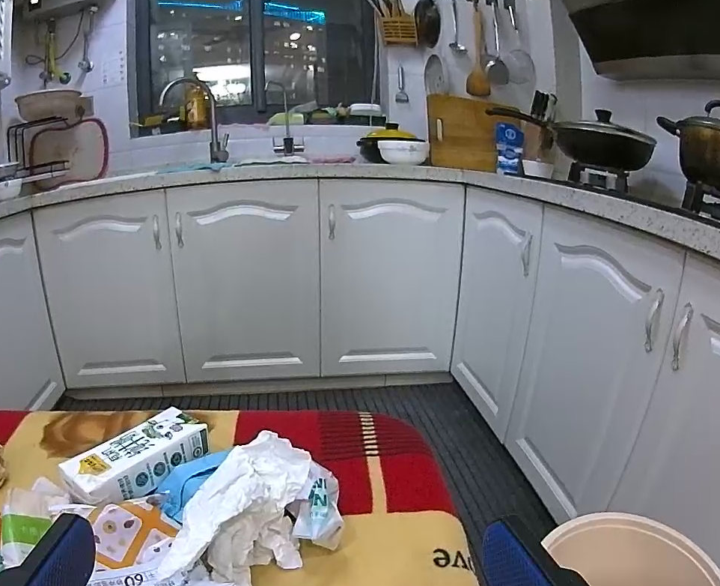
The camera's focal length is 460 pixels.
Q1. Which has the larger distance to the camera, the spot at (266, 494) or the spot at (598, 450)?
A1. spot at (598, 450)

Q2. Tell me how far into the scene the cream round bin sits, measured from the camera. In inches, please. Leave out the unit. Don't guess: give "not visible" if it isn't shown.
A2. 14.2

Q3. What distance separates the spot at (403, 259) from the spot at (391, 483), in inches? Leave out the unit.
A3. 45.6

